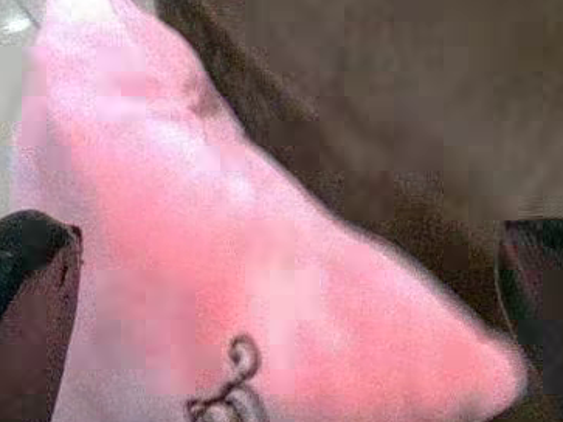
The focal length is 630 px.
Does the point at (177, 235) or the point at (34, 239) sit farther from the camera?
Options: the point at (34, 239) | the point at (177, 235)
the point at (177, 235)

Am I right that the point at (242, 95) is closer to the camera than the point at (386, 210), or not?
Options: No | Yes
No

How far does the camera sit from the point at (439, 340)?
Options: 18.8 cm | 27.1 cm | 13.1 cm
18.8 cm

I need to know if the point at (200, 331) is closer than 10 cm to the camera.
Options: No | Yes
No

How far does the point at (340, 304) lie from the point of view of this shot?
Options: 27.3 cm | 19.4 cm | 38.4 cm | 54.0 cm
19.4 cm

